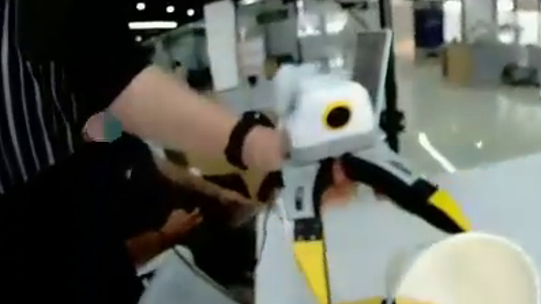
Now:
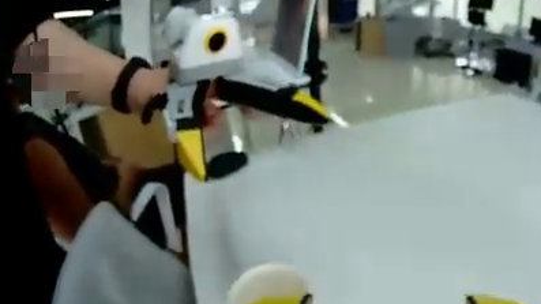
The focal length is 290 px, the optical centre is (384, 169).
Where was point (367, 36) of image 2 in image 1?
[453, 62]
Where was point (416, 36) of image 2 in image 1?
[502, 63]
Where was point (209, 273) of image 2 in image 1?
out of view
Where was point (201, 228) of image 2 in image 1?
[268, 276]
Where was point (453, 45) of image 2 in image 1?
[538, 74]
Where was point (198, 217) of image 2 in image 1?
[266, 265]
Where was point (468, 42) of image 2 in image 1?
out of view
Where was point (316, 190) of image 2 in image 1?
[382, 253]
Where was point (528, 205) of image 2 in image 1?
out of view
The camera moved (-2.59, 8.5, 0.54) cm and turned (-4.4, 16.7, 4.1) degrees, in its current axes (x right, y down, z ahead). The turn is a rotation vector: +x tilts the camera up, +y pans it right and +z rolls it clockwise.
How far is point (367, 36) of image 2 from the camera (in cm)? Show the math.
Same point in image 1: (453, 62)
Lens distortion: too large to triangulate
Depth by eye: about 485.4 cm
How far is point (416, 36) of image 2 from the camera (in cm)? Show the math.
Same point in image 1: (502, 63)
Lens distortion: too large to triangulate
Depth by eye: about 486.9 cm
